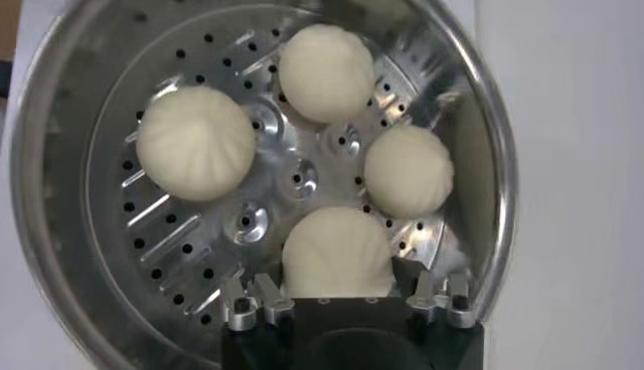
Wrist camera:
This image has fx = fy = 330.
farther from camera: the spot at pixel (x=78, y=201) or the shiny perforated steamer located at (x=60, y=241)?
spot at pixel (x=78, y=201)
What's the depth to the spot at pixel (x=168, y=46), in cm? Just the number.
23.7
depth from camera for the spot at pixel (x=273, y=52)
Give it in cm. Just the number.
26.6
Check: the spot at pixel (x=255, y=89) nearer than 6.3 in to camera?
No.
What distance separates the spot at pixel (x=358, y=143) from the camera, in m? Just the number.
0.273
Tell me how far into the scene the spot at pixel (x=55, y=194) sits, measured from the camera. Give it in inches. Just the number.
6.6
